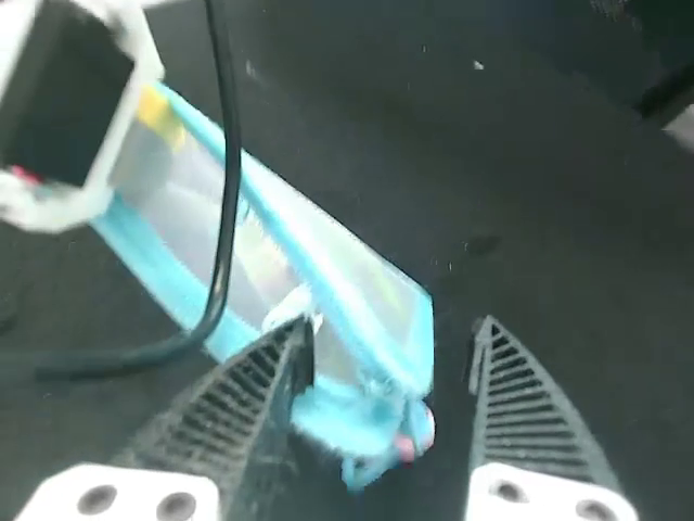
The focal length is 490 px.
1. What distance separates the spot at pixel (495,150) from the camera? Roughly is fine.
roughly 34cm
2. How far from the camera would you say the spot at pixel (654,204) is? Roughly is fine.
roughly 33cm
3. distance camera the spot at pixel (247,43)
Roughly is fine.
roughly 36cm
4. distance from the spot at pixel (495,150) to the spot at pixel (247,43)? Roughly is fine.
roughly 20cm
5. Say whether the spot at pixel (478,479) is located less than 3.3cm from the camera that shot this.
nope
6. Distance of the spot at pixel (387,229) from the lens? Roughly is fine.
roughly 31cm
